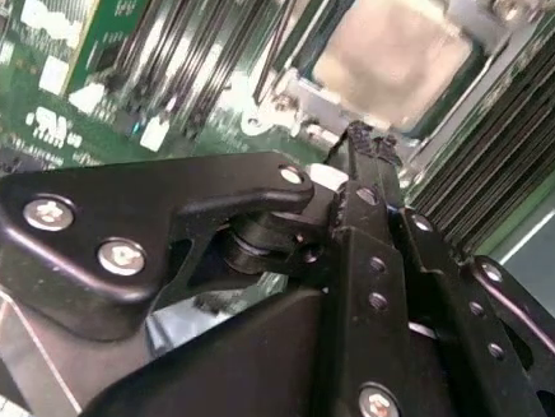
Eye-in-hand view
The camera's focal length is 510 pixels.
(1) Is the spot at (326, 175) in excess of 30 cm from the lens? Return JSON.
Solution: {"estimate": false}
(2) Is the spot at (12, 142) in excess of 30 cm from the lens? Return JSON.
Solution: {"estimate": false}
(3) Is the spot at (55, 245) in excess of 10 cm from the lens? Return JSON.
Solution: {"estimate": false}
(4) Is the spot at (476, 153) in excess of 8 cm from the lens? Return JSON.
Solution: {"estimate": true}
